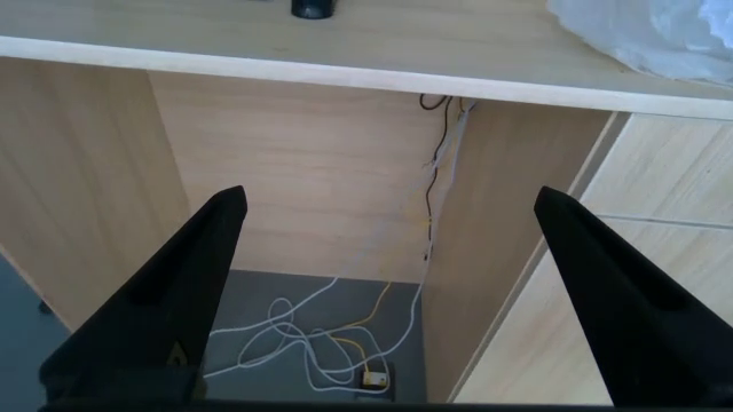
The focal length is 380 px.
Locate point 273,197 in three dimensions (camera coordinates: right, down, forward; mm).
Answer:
(-267, -36, 1077)

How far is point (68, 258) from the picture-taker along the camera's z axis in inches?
26.85

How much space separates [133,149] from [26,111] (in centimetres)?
24.8

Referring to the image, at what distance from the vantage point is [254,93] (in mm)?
864

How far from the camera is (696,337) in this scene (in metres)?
0.074

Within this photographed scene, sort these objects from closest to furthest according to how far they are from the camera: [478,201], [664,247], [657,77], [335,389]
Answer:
[657,77] < [664,247] < [478,201] < [335,389]

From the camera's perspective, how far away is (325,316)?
3.994ft

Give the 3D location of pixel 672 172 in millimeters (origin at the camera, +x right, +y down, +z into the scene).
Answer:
(315, -39, 391)

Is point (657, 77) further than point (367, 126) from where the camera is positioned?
No

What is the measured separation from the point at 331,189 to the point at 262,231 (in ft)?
0.944

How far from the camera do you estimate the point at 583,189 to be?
421 millimetres

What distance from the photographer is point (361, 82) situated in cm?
33.5

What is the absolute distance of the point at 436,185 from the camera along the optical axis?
3.337 ft

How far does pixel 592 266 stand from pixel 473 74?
270 mm

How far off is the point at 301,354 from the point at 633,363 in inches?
45.45

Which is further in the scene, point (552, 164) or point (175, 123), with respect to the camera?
point (175, 123)

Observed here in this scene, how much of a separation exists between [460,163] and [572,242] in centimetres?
83.0

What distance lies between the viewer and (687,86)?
13.89 inches

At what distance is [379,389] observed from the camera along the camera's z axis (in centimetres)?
107.3

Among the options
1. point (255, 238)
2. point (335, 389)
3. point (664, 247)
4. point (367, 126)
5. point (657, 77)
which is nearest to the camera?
point (657, 77)

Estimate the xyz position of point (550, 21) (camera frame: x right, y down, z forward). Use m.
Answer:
(0.237, -0.245, 0.491)

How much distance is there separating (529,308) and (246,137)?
2.421ft
